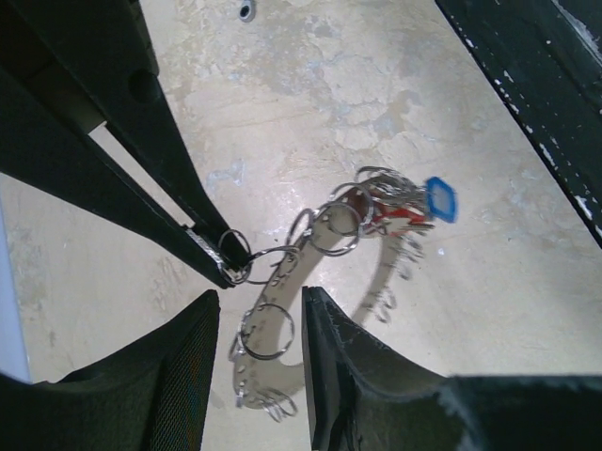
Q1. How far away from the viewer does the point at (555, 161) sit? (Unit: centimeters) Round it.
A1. about 30 cm

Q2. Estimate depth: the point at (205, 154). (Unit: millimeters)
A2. about 467 mm

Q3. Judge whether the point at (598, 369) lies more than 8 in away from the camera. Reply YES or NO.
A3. YES

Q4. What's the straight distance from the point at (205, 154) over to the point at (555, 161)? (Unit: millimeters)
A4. about 342 mm

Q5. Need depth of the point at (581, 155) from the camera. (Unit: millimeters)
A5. about 296 mm

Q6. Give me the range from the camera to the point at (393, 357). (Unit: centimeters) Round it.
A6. about 9 cm

